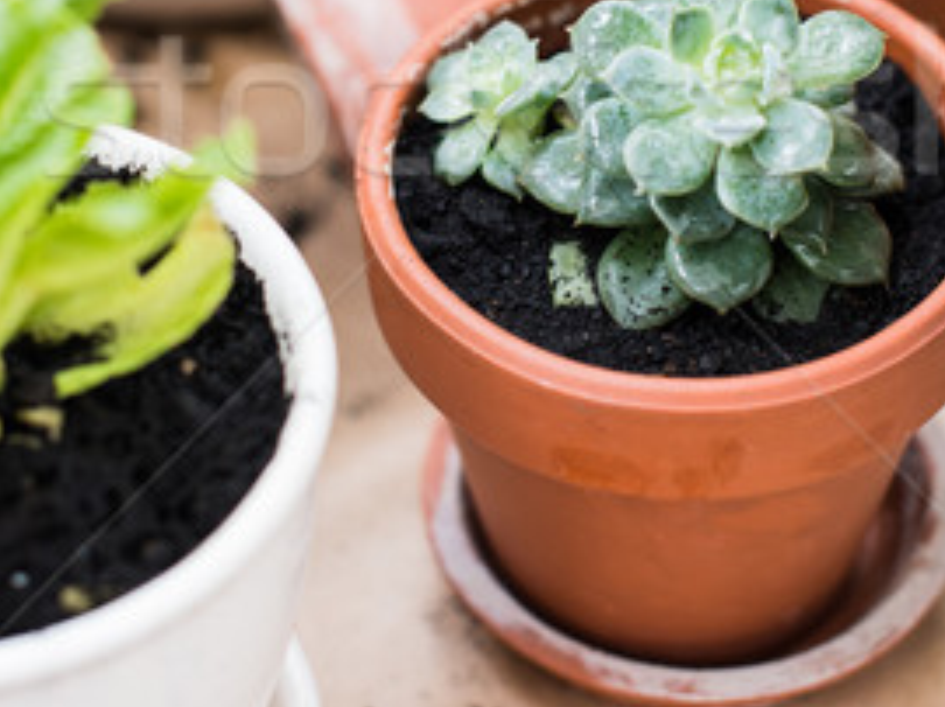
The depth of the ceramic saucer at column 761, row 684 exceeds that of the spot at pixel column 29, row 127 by 0.096 m.
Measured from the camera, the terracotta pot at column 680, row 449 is 0.508 m away.
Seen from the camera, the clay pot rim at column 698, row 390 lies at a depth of 0.504 m.
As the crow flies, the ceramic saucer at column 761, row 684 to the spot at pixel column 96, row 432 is 0.143 m.
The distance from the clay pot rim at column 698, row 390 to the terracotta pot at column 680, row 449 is 0.011 m.
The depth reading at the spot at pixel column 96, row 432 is 0.476 m.
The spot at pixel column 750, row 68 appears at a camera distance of 0.509 m.
